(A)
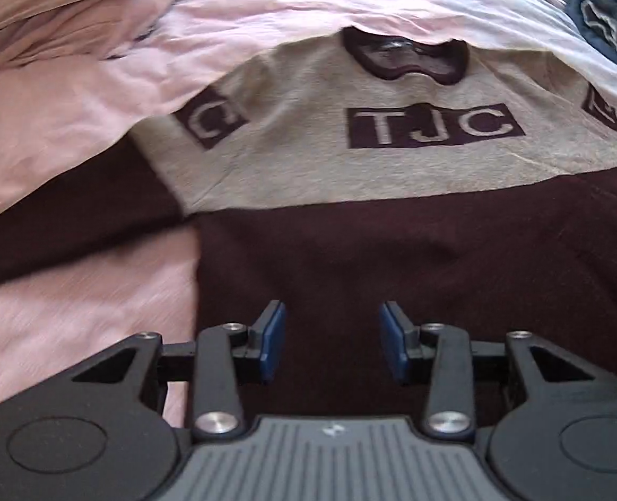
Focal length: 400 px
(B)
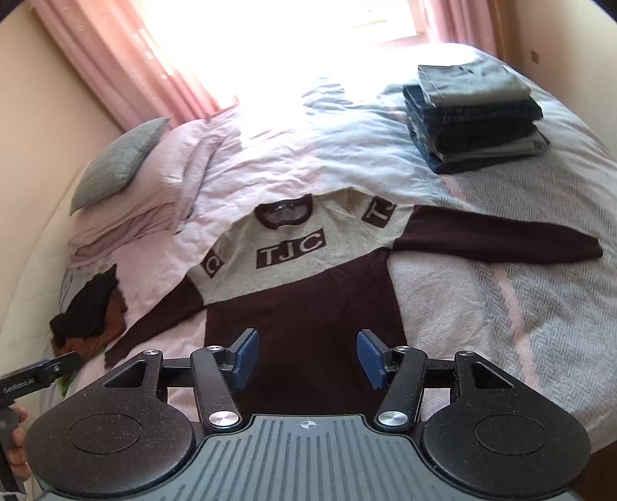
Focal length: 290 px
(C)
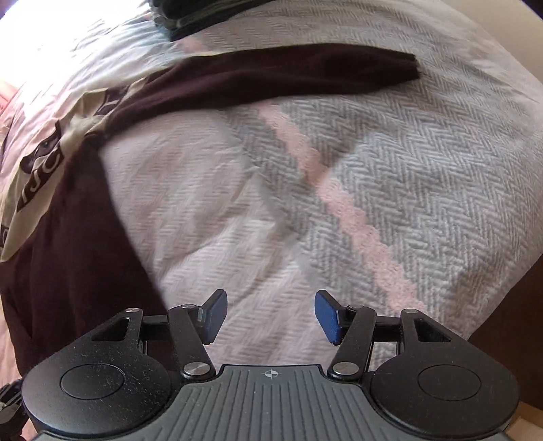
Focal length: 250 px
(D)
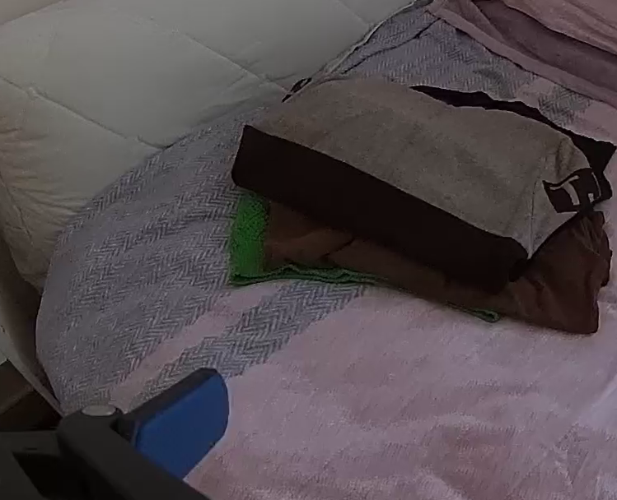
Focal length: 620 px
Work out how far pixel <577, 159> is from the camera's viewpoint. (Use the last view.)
662mm
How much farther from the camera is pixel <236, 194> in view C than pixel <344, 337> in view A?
31mm
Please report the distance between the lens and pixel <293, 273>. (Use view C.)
197mm
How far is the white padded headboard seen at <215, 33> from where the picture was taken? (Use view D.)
806mm
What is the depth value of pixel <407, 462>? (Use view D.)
510mm
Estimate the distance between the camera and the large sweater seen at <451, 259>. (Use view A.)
211mm
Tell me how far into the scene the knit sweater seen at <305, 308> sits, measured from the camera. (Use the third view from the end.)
462mm
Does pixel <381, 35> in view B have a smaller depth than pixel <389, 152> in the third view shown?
Nope
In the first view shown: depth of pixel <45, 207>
283mm
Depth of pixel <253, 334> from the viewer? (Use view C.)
187mm
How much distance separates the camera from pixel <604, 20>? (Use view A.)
397mm
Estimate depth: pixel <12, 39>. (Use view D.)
674mm
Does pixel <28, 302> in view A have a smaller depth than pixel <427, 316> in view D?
Yep
